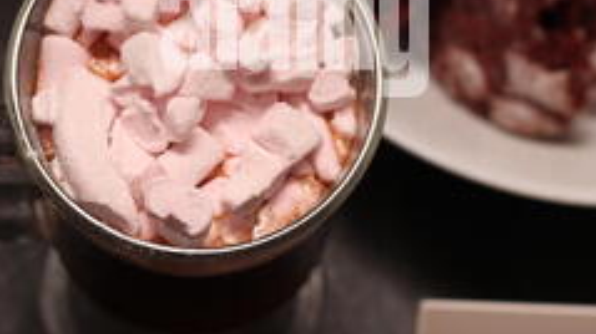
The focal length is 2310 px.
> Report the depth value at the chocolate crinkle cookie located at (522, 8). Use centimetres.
Approximately 60.2 cm.
